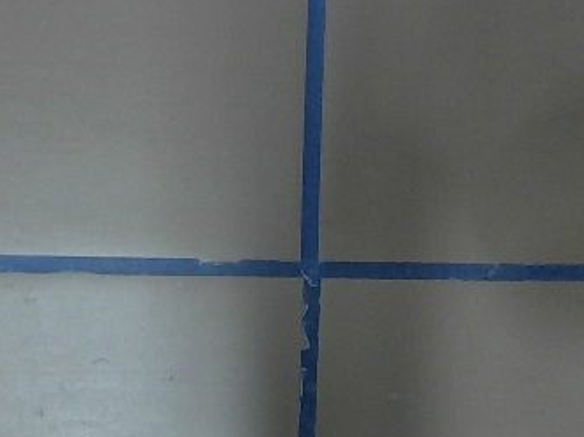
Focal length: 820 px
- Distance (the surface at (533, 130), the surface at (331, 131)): 11.4 cm
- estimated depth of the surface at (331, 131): 46.3 cm
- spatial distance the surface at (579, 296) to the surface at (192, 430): 23.7 cm
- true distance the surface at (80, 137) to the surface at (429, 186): 19.7 cm
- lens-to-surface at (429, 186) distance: 46.9 cm
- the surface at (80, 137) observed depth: 45.1 cm
